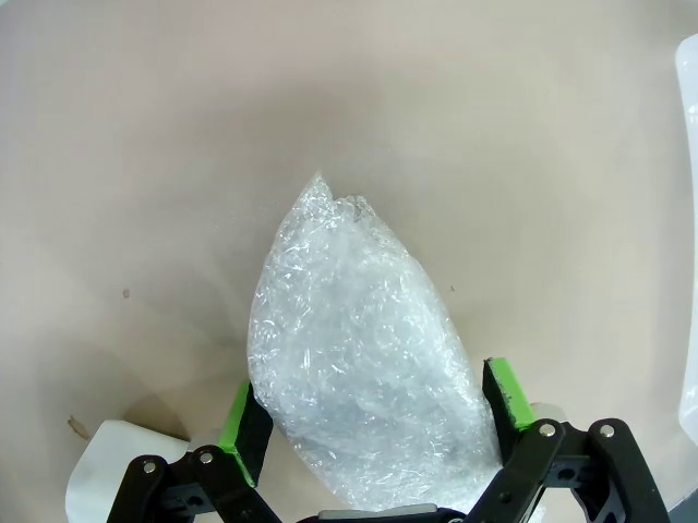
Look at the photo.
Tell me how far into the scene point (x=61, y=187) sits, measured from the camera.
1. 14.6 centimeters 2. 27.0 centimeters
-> 1
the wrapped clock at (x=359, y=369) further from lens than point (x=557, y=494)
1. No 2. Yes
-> 1
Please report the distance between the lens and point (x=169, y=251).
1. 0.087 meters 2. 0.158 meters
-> 2
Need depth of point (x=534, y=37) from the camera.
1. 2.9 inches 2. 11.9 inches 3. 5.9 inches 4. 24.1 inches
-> 3
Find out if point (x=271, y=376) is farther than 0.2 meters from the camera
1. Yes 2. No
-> 2
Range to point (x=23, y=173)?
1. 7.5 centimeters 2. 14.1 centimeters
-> 2
